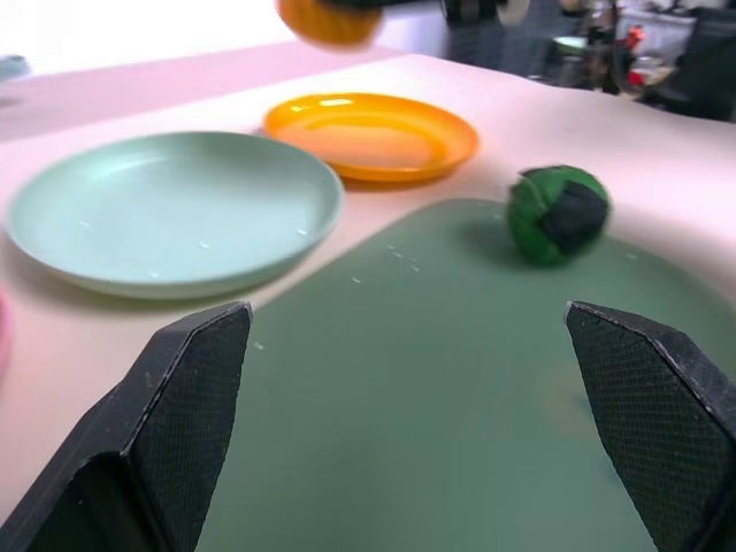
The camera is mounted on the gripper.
Tell me which of the surface at (419,228) and the patchy green ball at (560,214) sits nearer to the lens.
a) the patchy green ball at (560,214) b) the surface at (419,228)
a
Which object lies further away from the lens, the surface at (273,322) or the surface at (457,162)?
a) the surface at (457,162) b) the surface at (273,322)
a
How far off is the surface at (386,220) from whoever took this picture?
a) 318 mm b) 717 mm c) 478 mm
a
Depth of the surface at (230,322) from the viewer?
a) 154 mm b) 89 mm c) 29 mm d) 51 mm
b
Distance of the surface at (121,266) from the lens?
a) 366 mm b) 251 mm
b
Estimate the distance from the camera to the surface at (683,412).
a) 64 mm b) 96 mm
a
What's the as-the-crow-flies distance from the surface at (683,412) to the patchy green ball at (560,214)?
a) 429 mm b) 204 mm c) 899 mm d) 97 mm
b
